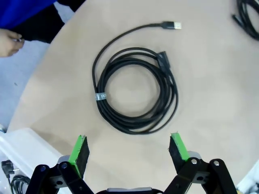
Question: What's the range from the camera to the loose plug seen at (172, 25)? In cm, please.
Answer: 23.1

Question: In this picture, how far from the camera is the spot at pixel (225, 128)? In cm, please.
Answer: 26.7

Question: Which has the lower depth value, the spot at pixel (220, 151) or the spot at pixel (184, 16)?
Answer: spot at pixel (184, 16)

